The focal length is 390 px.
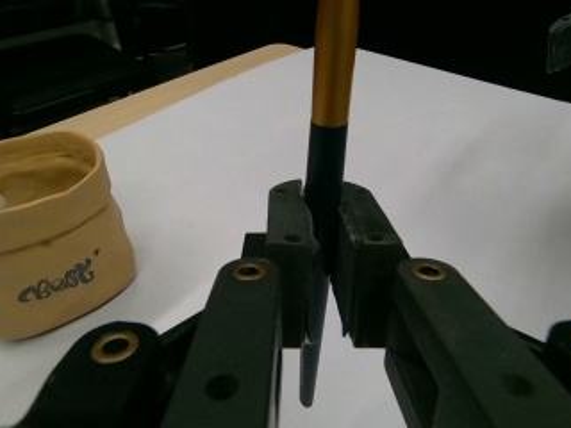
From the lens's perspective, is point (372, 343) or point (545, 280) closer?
point (372, 343)

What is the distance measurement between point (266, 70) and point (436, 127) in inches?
8.58

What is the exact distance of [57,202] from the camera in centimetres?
16.4

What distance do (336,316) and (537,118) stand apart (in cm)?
33.2

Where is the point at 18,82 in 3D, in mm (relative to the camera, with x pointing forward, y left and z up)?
(970, 672, 331)

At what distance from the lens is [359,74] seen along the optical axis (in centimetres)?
46.9

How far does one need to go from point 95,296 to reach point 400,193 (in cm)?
21.5

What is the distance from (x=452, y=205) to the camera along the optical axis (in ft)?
0.93

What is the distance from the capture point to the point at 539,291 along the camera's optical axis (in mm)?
223

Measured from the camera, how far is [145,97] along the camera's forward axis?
458 mm

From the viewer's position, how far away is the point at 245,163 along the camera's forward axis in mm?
319

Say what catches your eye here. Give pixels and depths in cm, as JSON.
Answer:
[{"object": "pen", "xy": [327, 134], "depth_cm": 8.2}]

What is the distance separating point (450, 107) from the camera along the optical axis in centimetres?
40.4

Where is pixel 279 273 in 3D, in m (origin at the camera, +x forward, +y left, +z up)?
(0.072, 0.001, -0.011)

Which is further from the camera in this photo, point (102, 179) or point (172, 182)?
point (172, 182)

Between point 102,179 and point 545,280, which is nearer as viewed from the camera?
point 102,179

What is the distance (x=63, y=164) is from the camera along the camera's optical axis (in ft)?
0.68

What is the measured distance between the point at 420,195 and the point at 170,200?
0.610 ft
